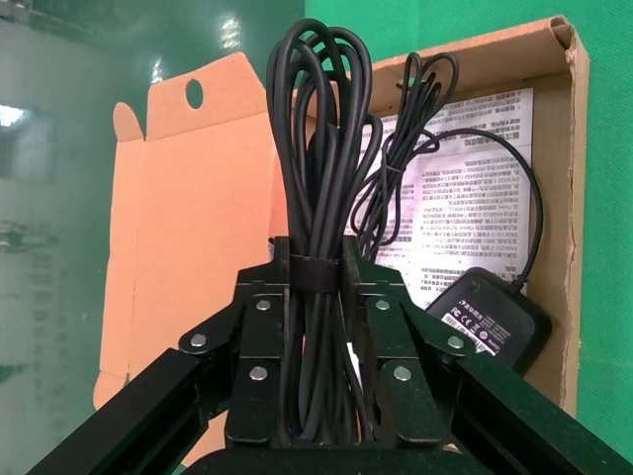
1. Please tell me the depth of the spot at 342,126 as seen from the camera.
158 mm or so.
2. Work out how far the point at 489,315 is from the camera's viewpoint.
215 mm, roughly.
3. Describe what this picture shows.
A black gripper holds a bundled black cable over an open cardboard box containing a printed sheet and a black device with a label, with a green surface around it.
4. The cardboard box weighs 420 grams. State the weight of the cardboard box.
420 grams
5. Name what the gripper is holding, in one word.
Cable
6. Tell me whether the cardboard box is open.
Yes, it is open.
